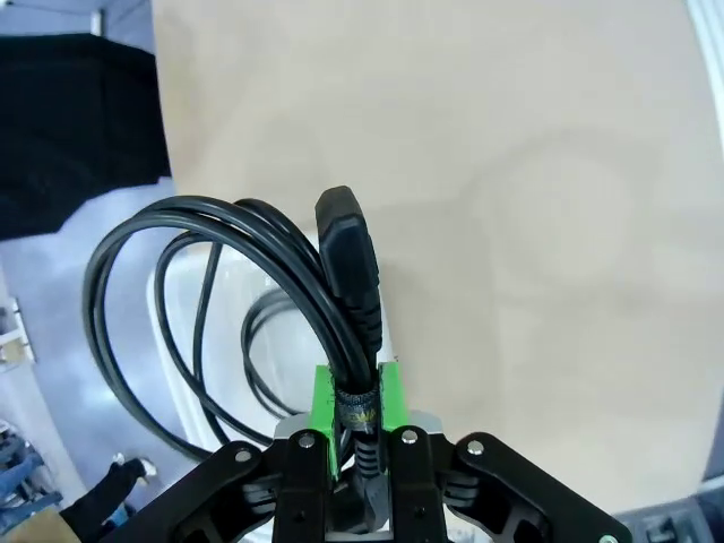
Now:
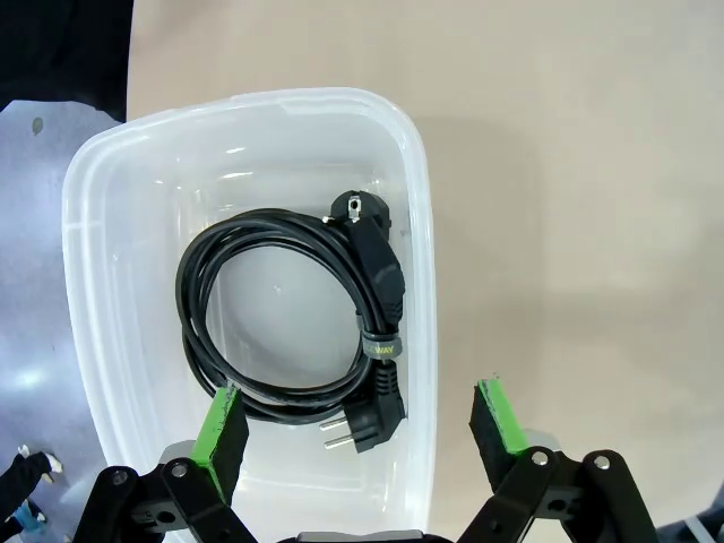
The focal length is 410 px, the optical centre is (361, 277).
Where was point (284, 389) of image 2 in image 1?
hidden
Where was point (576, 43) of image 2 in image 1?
[508, 120]
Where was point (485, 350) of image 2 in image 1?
[455, 372]
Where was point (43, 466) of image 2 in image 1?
[138, 471]
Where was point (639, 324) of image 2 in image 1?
[584, 347]
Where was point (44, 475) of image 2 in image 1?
[139, 479]
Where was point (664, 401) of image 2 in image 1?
[619, 407]
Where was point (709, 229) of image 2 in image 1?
[651, 261]
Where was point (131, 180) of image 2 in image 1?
[192, 280]
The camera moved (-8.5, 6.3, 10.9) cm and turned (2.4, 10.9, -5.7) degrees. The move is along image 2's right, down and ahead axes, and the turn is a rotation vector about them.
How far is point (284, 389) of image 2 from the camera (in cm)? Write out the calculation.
Same point in image 1: hidden, so can't triangulate
Depth by eye ≈ 28.4 cm
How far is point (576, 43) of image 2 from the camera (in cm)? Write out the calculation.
Same point in image 1: (508, 120)
Lens distortion: too large to triangulate
Depth by eye ≈ 24.6 cm
